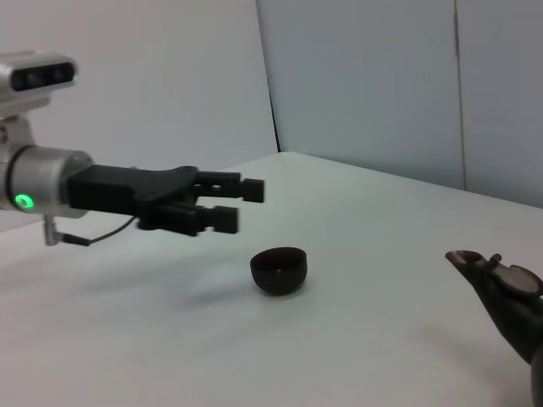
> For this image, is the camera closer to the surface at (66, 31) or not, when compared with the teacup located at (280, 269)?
No
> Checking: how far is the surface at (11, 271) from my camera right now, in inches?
25.4 inches
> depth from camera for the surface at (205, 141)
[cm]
92.9 centimeters
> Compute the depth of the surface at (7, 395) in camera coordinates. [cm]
40.9 centimeters
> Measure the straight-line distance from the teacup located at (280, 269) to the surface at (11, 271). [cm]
33.5 centimeters
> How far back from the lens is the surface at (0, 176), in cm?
45.2 centimeters
